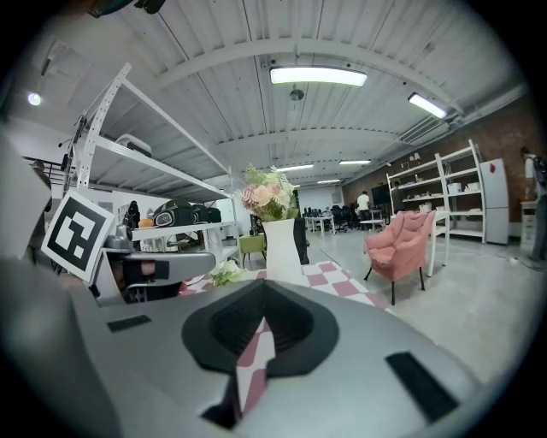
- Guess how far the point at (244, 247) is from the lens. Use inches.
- 104.7 inches
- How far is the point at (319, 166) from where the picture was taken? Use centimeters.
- 458.0 centimeters
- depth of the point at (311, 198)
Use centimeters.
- 550.6 centimeters
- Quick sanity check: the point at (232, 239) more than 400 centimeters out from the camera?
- yes
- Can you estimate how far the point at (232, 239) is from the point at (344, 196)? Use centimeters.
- 547.6 centimeters
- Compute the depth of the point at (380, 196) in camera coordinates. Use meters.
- 4.031 meters
